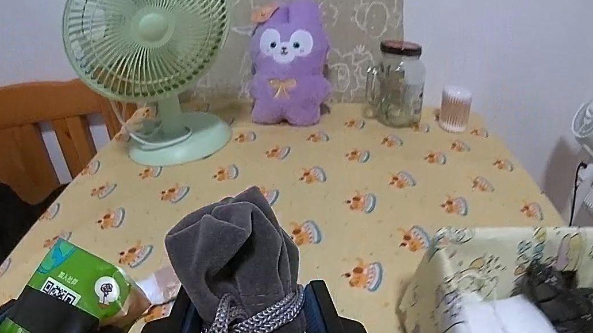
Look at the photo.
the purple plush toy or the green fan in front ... green fan
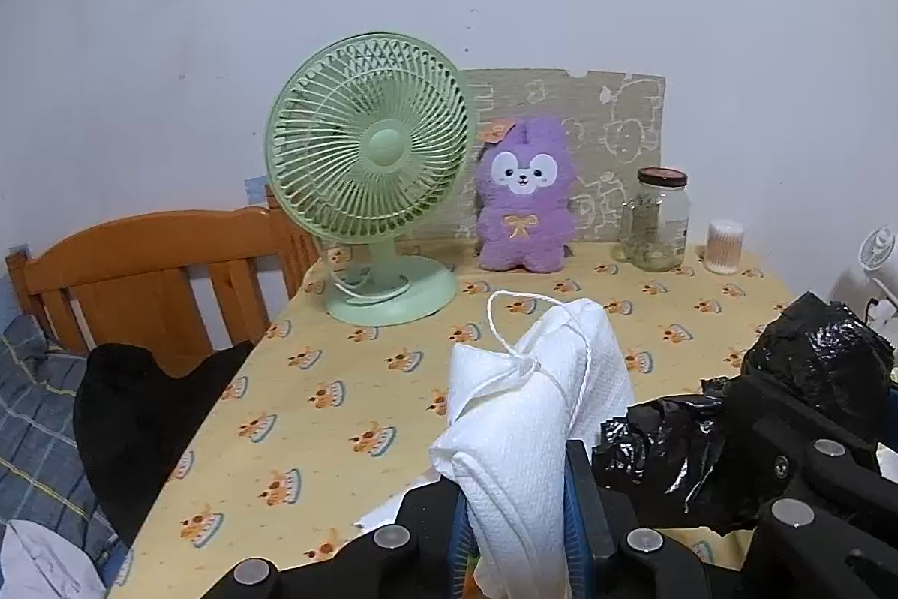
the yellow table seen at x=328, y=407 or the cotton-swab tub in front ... yellow table
